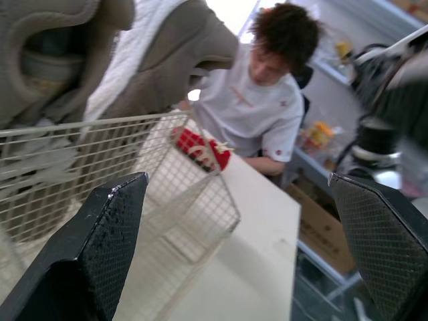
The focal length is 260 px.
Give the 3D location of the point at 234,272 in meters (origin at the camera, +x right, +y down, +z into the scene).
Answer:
(0.030, 0.182, 0.422)

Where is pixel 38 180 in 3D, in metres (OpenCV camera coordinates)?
(-0.140, 0.016, 0.206)

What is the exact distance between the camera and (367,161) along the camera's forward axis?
0.33 m

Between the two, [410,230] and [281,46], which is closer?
[410,230]

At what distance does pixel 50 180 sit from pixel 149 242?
19.2 centimetres

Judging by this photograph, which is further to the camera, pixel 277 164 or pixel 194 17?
pixel 277 164

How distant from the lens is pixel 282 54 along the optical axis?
2.735ft

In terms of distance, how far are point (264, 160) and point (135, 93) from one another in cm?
85.4

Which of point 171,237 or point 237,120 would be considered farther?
point 237,120

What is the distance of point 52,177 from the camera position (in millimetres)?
217

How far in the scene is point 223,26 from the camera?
0.26 metres

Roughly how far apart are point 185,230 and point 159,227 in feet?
0.18

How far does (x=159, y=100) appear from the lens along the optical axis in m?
0.27

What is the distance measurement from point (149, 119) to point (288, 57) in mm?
688

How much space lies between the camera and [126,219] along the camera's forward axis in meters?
0.08

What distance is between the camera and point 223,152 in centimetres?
61.9

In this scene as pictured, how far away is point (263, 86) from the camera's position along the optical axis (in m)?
0.94
